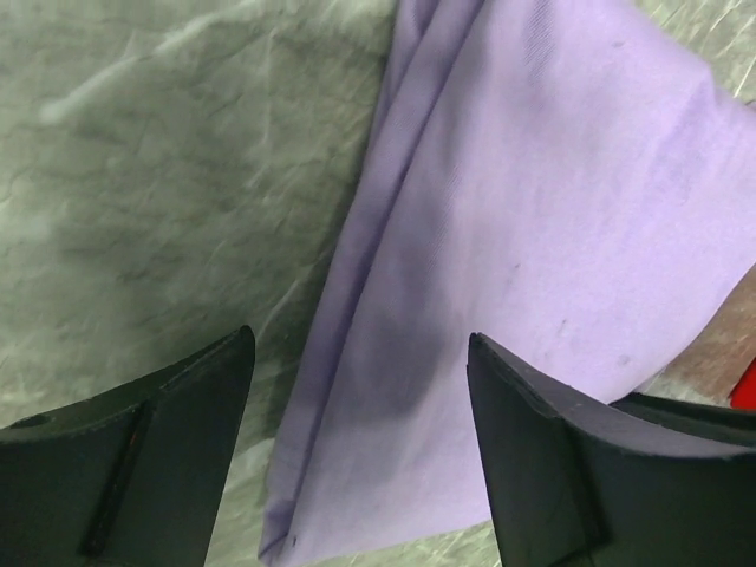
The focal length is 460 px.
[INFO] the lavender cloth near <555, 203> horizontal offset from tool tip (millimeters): right 69
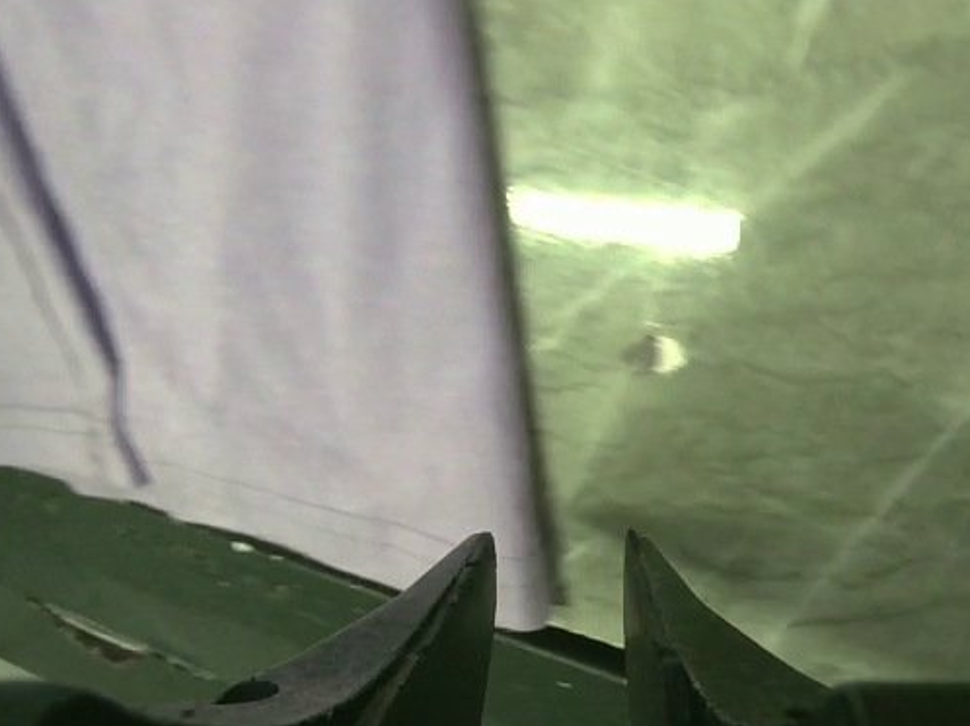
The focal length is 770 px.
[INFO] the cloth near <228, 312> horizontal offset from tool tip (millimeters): left 79
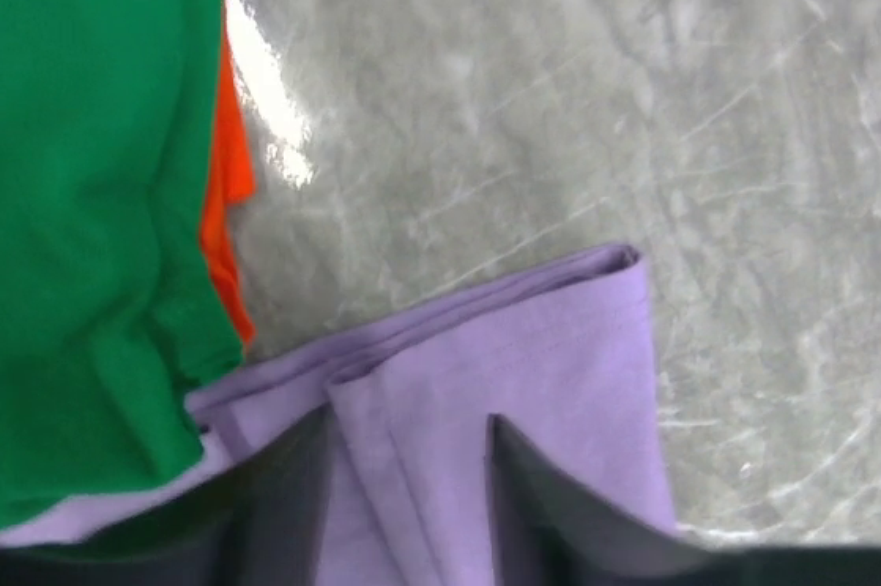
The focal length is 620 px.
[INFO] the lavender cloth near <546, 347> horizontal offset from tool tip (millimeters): right 44
